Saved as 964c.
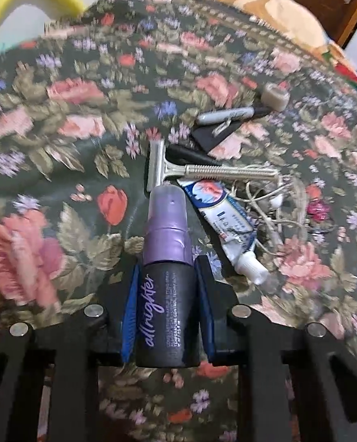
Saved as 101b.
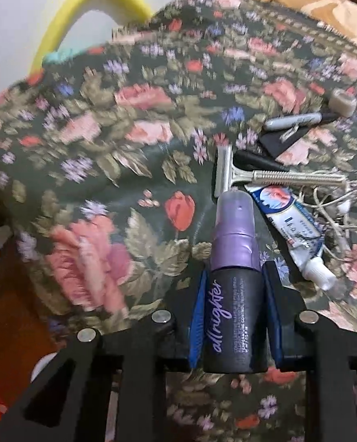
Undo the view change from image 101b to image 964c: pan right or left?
left

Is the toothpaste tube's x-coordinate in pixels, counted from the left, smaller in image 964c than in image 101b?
yes

